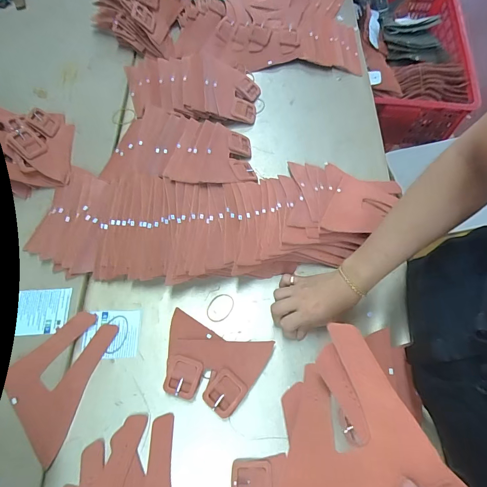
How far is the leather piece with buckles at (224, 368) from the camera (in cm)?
49.9
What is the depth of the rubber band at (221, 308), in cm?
54.1
